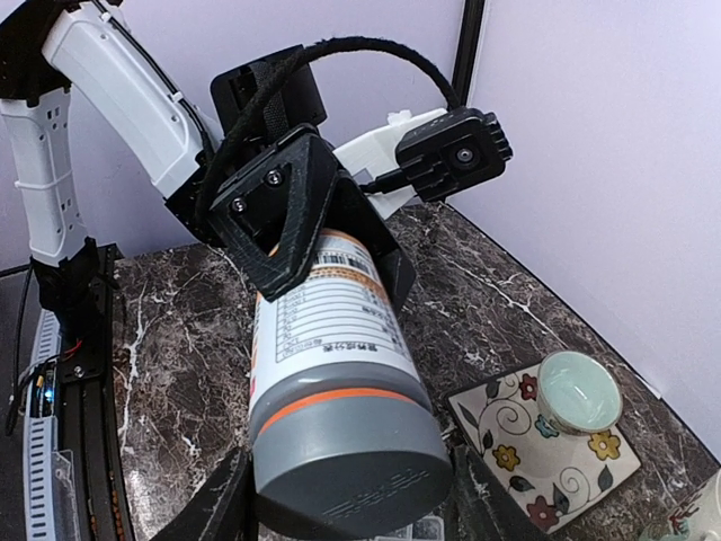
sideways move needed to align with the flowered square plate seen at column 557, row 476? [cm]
23.5 to the right
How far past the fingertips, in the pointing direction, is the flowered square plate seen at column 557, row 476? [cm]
15.8
